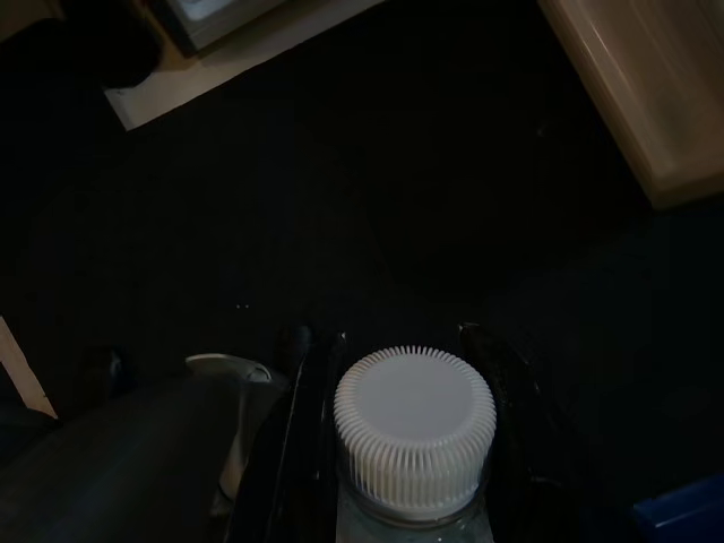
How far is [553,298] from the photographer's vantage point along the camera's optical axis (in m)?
0.64

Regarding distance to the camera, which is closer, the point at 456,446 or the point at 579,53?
the point at 456,446

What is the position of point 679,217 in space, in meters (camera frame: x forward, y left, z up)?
(0.628, -0.440, 0.064)

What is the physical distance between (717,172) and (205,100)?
667 millimetres

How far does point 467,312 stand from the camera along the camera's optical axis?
2.112 feet

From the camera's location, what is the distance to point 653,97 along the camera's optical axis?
0.55 m

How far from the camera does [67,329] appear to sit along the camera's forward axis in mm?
664

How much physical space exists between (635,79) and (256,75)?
1.685 ft

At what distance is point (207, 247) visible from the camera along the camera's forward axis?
2.185 ft

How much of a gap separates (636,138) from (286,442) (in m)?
0.63

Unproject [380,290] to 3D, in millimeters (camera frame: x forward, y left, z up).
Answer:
(650, -27, -37)

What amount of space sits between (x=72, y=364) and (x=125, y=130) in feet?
1.16

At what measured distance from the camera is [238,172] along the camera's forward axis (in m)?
0.67

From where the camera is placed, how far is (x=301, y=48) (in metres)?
0.68

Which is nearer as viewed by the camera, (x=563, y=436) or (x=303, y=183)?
(x=563, y=436)

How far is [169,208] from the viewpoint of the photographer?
67.3 cm

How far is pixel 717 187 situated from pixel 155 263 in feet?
2.39

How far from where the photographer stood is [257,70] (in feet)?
2.24

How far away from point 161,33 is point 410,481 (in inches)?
30.77

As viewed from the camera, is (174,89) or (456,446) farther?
(174,89)

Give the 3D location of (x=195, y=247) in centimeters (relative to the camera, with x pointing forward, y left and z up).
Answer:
(66.7, 24.4, 2.5)
